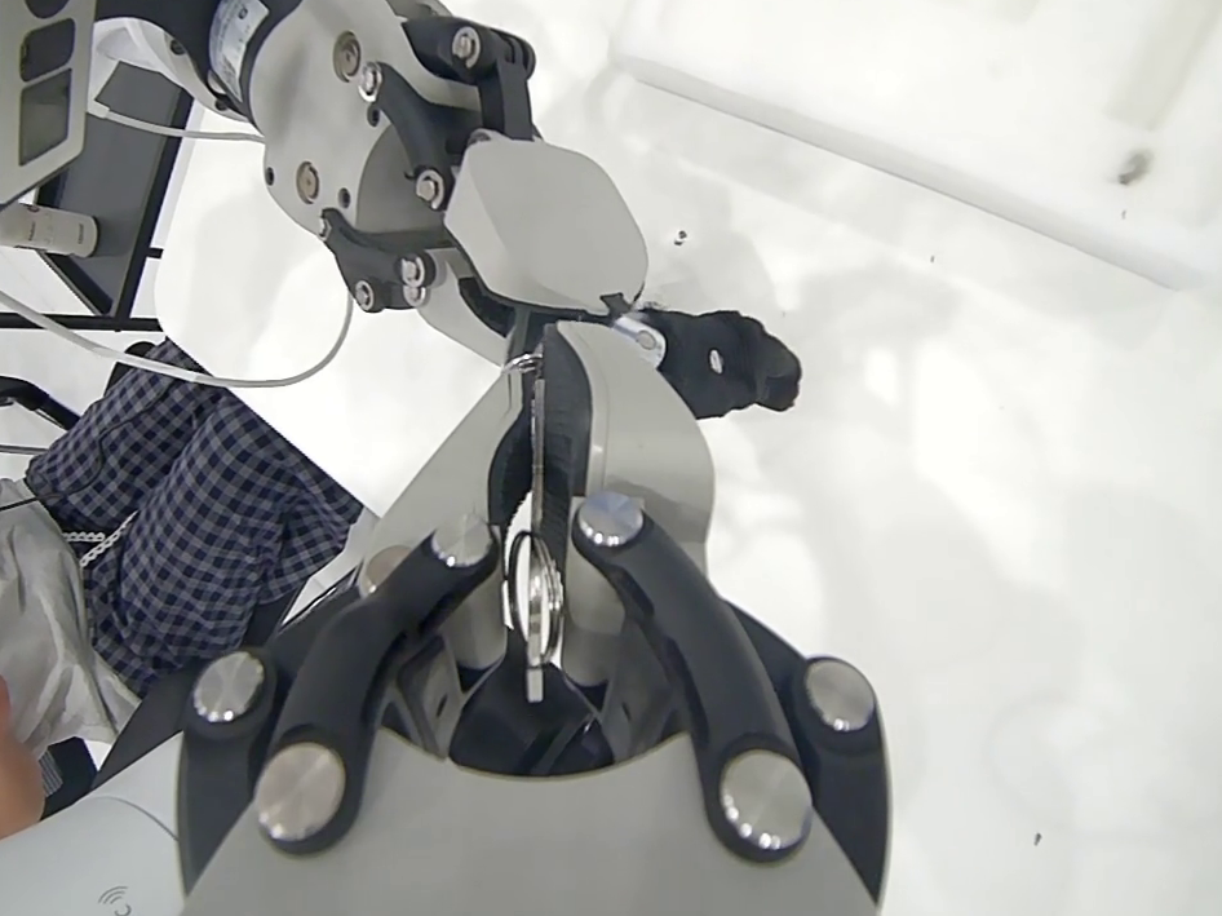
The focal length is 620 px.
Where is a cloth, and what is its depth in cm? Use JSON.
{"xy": [229, 520], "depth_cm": 64.1}
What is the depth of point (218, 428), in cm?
62.6
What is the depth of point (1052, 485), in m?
0.29
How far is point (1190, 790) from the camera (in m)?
0.27
